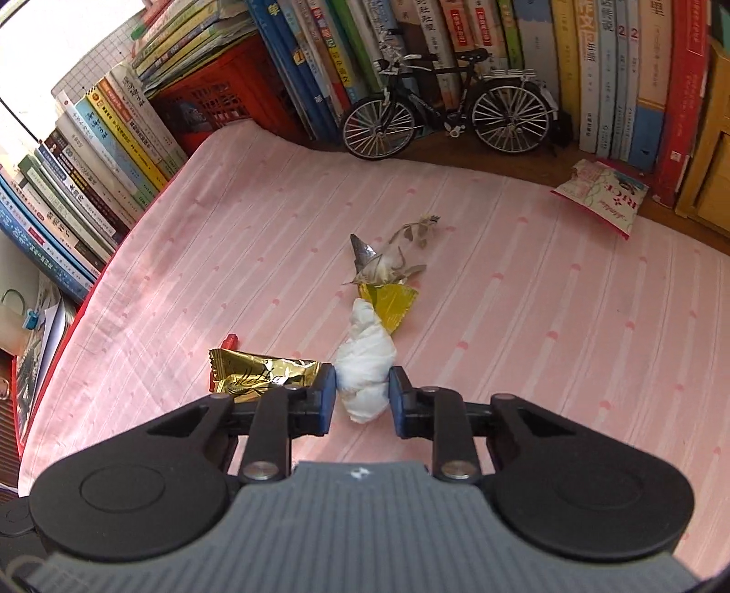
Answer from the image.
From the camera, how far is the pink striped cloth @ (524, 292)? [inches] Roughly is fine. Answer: 7 inches
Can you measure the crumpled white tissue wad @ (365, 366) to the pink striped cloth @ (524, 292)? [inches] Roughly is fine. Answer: 4 inches
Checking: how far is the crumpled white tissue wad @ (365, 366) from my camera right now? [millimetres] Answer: 133 millimetres
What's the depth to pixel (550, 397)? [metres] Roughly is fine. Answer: 0.15 metres
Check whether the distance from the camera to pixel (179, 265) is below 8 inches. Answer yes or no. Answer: No
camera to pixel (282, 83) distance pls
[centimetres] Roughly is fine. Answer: 29 centimetres
